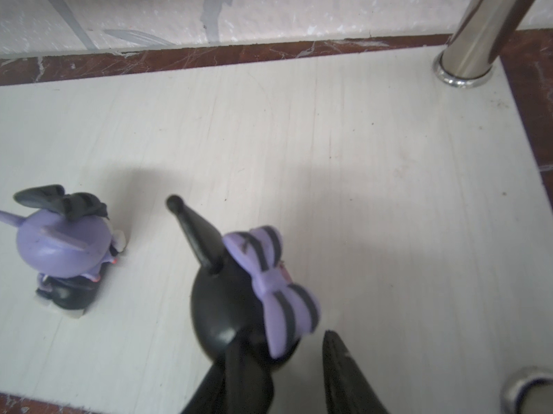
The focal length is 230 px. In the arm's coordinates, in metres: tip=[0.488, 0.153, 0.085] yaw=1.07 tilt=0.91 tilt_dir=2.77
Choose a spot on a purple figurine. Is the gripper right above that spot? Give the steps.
Purple figurine: pixel (66, 239)
Spot straight below the gripper: (283, 341)
Error right in the image ≈ -0.089 m
Error up in the image ≈ 0.036 m
Image right, in the arm's axes = (cos(yaw), sin(yaw)) = (cos(1.07), sin(1.07)) = (0.480, 0.877)
Image up, in the arm's axes = (-sin(yaw), cos(yaw)) = (-0.877, 0.480)
Move = error right × image right + error up × image up = -0.089 × (0.480, 0.877) + 0.036 × (-0.877, 0.480) = (-0.074, -0.061) m
New position = tip + move = (0.488, 0.153) + (-0.074, -0.061) = (0.414, 0.092) m
Distance to move = √((-0.074)² + (-0.061)²) = 0.096 m
Lined up (within 0.02 m)? 0.096 ≥ 0.02, so no
